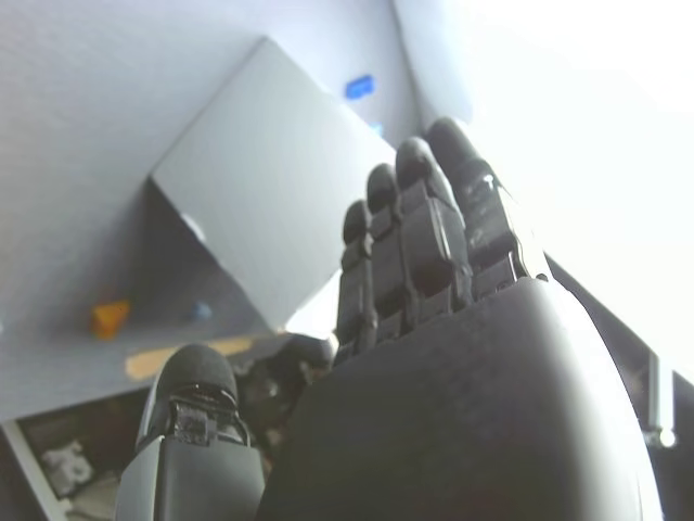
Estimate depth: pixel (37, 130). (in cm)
approx. 20.7 cm
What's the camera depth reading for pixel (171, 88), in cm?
approx. 24.6 cm
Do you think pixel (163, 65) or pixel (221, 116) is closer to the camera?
pixel (163, 65)
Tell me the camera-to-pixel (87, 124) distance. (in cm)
approx. 22.4 cm
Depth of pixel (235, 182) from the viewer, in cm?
approx. 25.8 cm
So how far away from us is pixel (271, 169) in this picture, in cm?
approx. 25.0 cm
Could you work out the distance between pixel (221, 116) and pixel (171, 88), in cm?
approx. 3.6 cm
